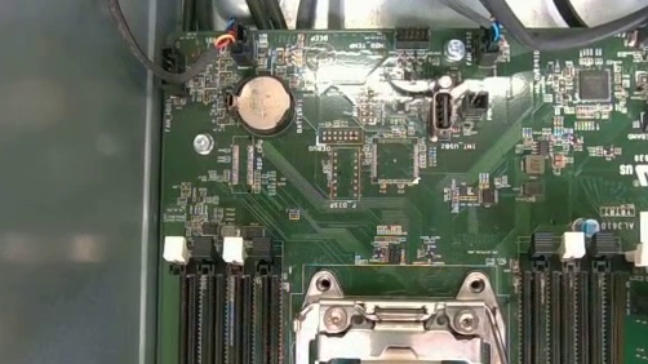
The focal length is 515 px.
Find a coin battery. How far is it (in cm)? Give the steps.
Pixel: (265, 104)
Opposite edges: (249, 78), (277, 132)
Size in pixels = sqrt((277 - 249)^2 + (132 - 78)^2) = 61 px
Real size ≈ 2.3 cm
Depth = focal length * real size / size in pixels = 515 * 2.3 / 61 = 19.4 cm
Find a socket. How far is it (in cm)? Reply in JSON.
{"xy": [316, 300], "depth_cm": 18.7}
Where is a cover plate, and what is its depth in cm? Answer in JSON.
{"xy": [398, 323], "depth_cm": 18.1}
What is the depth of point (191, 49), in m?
0.195
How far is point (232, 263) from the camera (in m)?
0.176
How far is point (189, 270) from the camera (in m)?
0.183
